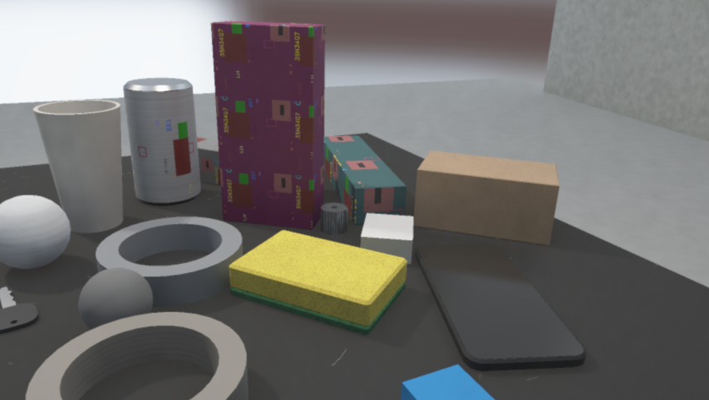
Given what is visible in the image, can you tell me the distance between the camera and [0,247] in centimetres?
38.9

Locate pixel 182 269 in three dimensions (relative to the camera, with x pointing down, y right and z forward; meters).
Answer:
(0.049, -0.120, 0.375)

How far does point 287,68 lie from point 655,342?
13.47 inches

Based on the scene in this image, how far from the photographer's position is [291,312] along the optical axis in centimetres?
36.8

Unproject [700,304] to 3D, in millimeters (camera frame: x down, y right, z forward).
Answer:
(78, 256, 396)

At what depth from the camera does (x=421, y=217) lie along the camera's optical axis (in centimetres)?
51.3

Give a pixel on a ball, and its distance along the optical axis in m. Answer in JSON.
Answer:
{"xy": [30, 232], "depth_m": 0.391}

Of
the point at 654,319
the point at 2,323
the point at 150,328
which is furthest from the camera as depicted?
the point at 654,319

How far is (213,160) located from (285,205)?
150 mm

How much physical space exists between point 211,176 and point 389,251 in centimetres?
26.6

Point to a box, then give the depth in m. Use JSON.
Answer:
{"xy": [362, 178], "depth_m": 0.529}

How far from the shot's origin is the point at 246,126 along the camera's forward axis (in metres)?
0.48

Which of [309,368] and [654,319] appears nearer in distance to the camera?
[309,368]

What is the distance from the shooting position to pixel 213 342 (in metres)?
0.30

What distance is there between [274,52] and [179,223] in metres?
0.17

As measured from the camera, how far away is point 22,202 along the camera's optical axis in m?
0.40

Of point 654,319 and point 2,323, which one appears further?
point 654,319

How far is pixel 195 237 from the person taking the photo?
0.45m

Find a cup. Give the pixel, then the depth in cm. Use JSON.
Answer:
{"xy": [85, 161], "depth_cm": 45.5}

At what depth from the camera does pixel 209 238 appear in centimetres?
44.7

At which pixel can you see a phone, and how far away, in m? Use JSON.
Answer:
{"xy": [495, 310], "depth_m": 0.365}
